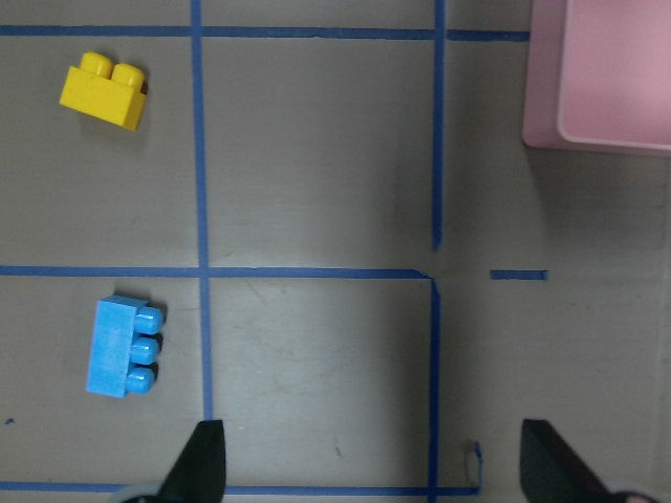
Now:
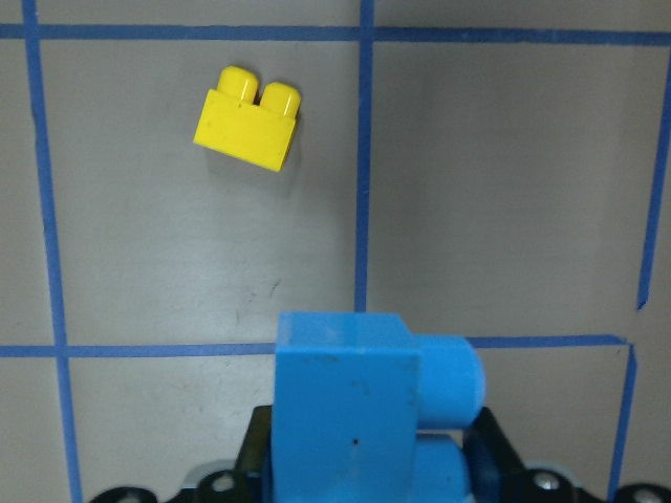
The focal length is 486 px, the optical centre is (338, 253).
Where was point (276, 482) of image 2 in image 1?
on the gripper
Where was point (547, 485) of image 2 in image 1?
on the gripper
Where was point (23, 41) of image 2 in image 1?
out of view
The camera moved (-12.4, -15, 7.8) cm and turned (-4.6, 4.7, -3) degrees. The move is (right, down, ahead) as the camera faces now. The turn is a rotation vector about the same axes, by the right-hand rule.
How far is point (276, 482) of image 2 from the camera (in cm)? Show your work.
Match in image 1: it moves with the camera, so can't triangulate
Depth ≈ 10.9 cm
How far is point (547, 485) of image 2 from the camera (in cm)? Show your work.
Match in image 1: it moves with the camera, so can't triangulate
Depth ≈ 10.6 cm
